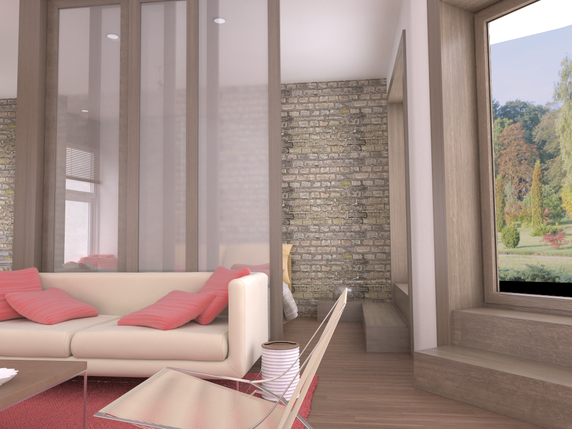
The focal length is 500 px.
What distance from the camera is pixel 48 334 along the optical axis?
10.1ft

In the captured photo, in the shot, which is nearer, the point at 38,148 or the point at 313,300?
the point at 38,148

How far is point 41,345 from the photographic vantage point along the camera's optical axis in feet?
10.1

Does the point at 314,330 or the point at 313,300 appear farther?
the point at 313,300

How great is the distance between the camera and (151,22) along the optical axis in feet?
14.1

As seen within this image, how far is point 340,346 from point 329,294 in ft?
6.69

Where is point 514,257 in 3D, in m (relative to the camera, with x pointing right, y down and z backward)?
(1.63, 0.31, -3.55)

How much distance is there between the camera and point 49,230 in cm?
435

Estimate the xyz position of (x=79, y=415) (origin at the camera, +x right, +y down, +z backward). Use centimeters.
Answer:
(-116, 112, -277)

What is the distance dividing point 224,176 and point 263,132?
485 millimetres

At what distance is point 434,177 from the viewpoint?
3675mm

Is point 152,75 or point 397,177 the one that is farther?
point 397,177

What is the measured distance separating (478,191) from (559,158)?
0.64 m

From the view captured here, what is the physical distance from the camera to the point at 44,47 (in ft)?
14.5

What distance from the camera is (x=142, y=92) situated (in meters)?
4.28

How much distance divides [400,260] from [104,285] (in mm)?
3668

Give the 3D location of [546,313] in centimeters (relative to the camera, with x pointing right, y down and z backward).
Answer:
(176, 66, -334)

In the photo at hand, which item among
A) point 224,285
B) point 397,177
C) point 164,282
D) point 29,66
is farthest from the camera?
point 397,177

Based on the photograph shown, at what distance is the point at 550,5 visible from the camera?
337cm

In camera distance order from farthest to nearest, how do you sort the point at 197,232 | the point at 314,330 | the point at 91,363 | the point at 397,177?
the point at 397,177 → the point at 314,330 → the point at 197,232 → the point at 91,363

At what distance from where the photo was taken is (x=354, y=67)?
21.0 ft

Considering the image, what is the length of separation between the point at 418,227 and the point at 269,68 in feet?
5.77

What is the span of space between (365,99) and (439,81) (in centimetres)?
321
